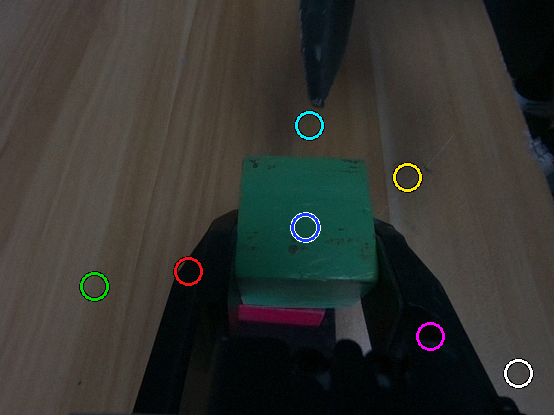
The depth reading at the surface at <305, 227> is 10.4 centimeters.
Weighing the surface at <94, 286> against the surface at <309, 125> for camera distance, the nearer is the surface at <94, 286>.
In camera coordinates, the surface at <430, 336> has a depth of 7.5 centimeters.
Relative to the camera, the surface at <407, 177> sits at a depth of 20.8 centimeters.
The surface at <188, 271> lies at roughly 9.1 centimeters from the camera.
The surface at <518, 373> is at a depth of 15.7 centimeters.
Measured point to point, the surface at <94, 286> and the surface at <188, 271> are 12.8 centimeters apart.
